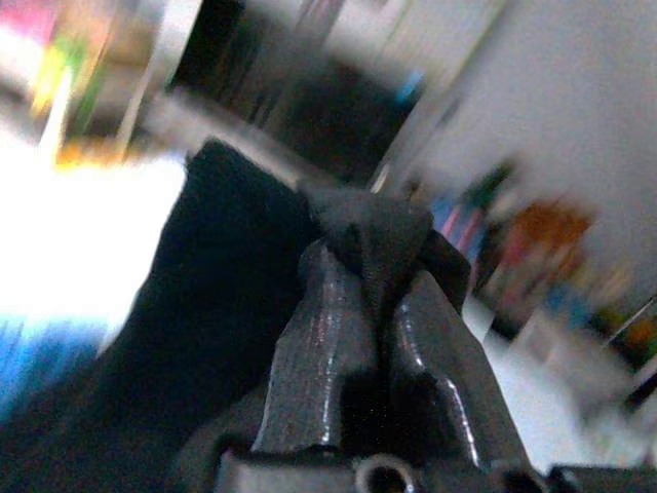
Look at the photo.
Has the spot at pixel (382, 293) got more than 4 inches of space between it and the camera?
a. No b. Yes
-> a. No
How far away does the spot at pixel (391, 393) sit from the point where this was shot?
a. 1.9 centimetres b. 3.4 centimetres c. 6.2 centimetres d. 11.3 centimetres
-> c. 6.2 centimetres
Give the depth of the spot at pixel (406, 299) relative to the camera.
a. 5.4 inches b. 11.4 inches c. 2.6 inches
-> c. 2.6 inches
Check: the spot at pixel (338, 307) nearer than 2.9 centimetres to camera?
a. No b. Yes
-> a. No
